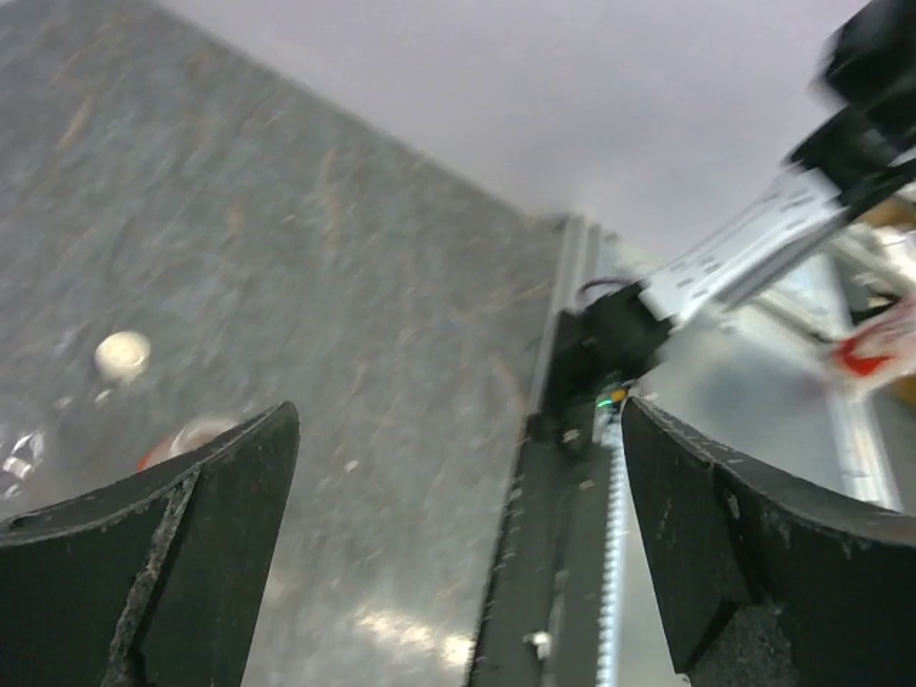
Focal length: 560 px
How far apart sideways are the gripper tips and the white bottle cap at (122,357), and in what direction? No need to be exact.
Answer:
10 in to the left
Advance the TCP 10 in along its approach direction: would it remain short of the white bottle cap at (122,357)? (yes/no)
Answer:
no
